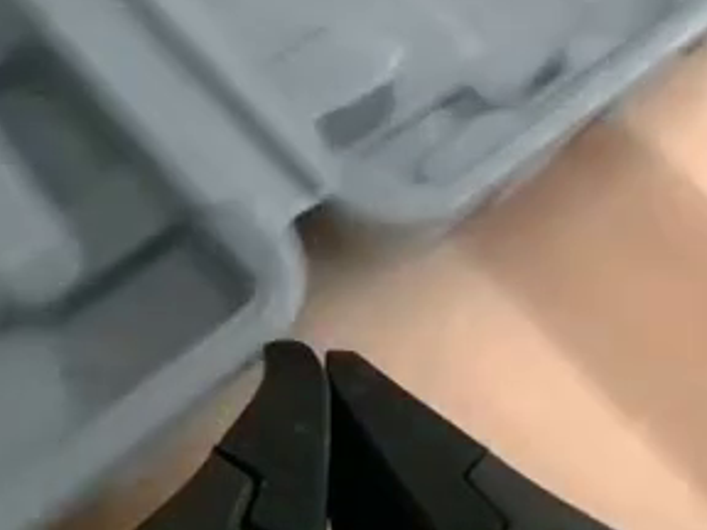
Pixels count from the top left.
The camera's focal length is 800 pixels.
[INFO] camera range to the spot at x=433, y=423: 8.3 centimeters.
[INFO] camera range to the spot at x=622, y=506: 13.9 centimeters.
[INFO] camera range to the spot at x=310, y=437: 7.8 centimeters.
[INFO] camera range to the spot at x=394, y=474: 7.3 centimeters.
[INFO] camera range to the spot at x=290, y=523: 6.1 centimeters.
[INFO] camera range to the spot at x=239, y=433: 7.8 centimeters.
